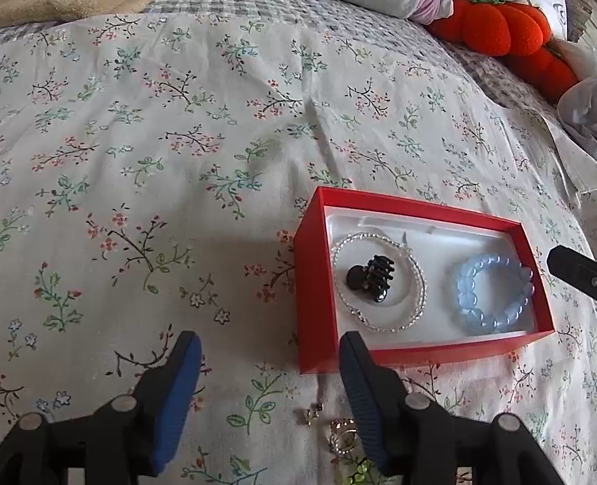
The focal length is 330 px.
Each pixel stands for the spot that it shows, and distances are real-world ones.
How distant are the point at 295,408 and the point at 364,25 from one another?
536 millimetres

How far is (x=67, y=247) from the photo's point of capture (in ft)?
0.586

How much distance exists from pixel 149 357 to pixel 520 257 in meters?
0.269

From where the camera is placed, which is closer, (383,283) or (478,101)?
(383,283)

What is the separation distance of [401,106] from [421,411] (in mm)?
373

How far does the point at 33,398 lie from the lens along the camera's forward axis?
0.123 m

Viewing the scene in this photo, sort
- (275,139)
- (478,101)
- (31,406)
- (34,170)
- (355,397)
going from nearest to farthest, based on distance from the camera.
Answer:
(355,397)
(31,406)
(34,170)
(275,139)
(478,101)

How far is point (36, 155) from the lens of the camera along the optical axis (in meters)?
0.210

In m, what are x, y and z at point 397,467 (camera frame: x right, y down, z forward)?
(0.025, 0.052, 0.062)

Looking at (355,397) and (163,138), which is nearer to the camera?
(355,397)

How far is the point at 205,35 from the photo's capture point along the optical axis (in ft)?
1.006

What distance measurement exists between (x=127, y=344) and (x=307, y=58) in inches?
13.35

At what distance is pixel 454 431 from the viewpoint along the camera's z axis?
2.49 inches

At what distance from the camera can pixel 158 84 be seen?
300 millimetres

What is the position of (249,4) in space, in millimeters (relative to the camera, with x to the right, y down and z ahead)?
(-60, -339, 374)

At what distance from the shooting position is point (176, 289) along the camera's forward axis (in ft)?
0.600

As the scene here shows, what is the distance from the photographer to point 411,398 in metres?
0.077

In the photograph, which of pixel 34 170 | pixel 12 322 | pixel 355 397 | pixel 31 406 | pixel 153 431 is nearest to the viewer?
pixel 153 431

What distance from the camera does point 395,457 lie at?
6.2 centimetres

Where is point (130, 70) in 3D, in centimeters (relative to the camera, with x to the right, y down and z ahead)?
(-17.8, -19.2, 29.1)

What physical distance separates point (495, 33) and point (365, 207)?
2.297 feet

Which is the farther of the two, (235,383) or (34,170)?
(34,170)

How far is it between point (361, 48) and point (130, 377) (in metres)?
0.420
